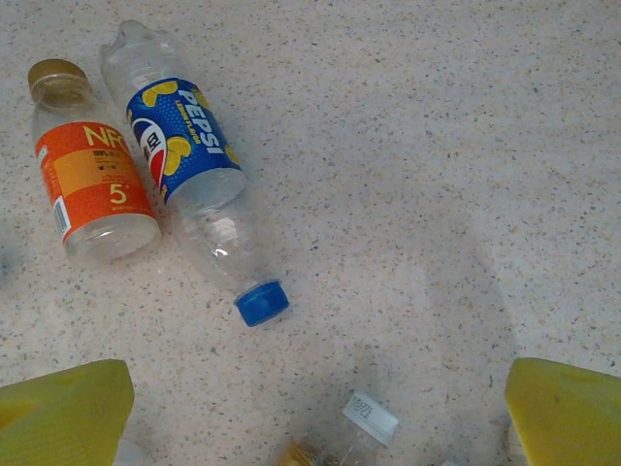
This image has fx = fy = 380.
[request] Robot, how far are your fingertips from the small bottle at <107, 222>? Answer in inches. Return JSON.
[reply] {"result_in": 8}
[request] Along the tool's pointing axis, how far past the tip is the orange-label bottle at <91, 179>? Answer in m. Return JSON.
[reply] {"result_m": 0.16}
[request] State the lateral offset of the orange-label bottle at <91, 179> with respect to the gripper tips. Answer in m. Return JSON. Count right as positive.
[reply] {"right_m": -0.14}
